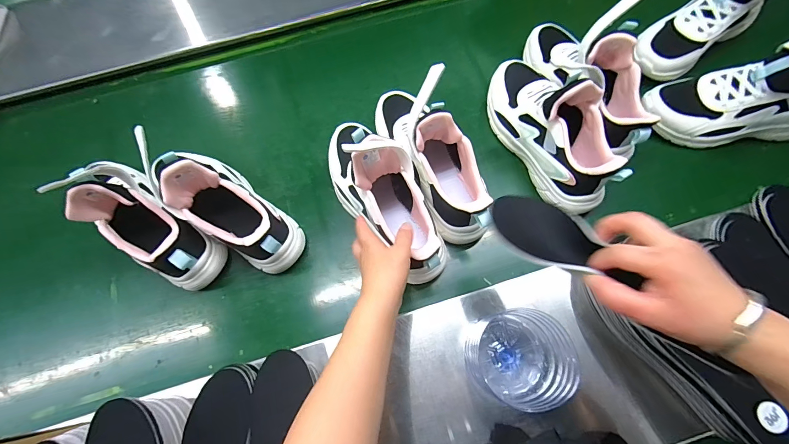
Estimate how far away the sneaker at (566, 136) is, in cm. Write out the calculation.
Opposite edges: (502, 62), (603, 200)
Actual size parallel to the image plane ≈ 25.4 cm
Size in the image = √((603 − 502)² + (200 − 62)²) = 171 px
Focal length ≈ 340 px
Depth = focal length × actual size / size in the image = 340 × 25.4 / 171 = 50.5 cm
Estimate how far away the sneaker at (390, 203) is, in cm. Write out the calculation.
Opposite edges: (352, 123), (415, 284)
Actual size parallel to the image plane ≈ 23.9 cm
Size in the image = √((415 − 352)² + (284 − 123)²) = 173 px
Depth = focal length × actual size / size in the image = 340 × 23.9 / 173 = 47.0 cm
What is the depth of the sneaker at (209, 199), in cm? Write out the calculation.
Opposite edges: (133, 130), (306, 244)
Actual size parallel to the image plane ≈ 29.0 cm
Size in the image = √((306 − 133)² + (244 − 130)²) = 207 px
Depth = focal length × actual size / size in the image = 340 × 29.0 / 207 = 47.6 cm
